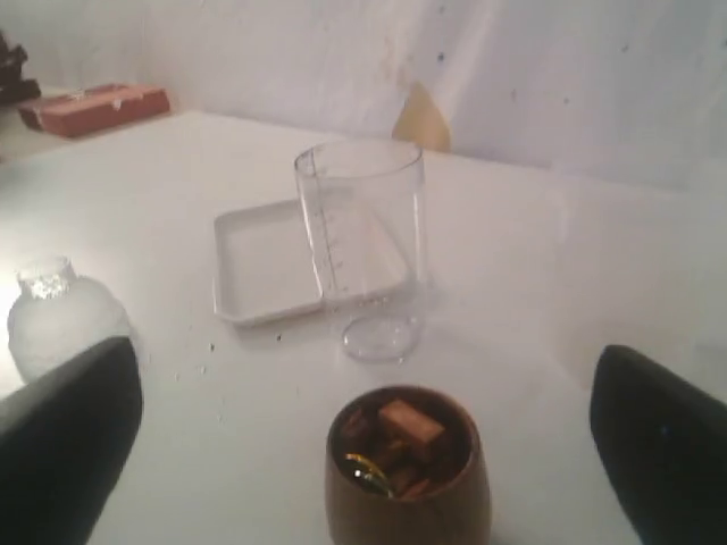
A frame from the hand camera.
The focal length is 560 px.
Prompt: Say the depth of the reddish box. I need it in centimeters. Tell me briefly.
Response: 117.1 cm from the camera.

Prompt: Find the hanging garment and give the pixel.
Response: I can't tell, because I don't see any hanging garment.

